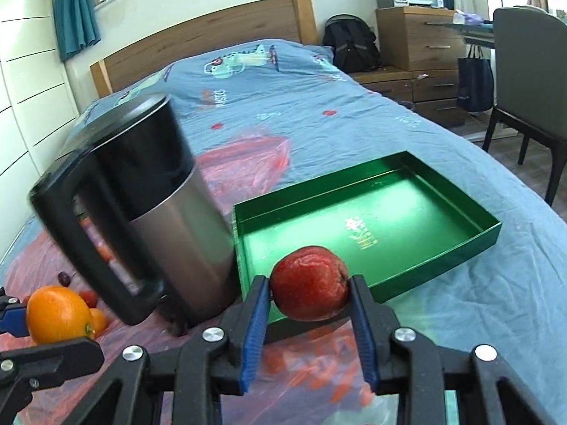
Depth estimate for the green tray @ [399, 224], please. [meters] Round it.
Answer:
0.34 m.
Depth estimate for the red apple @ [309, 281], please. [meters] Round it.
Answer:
0.10 m.
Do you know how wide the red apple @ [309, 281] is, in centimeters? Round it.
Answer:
3 cm.
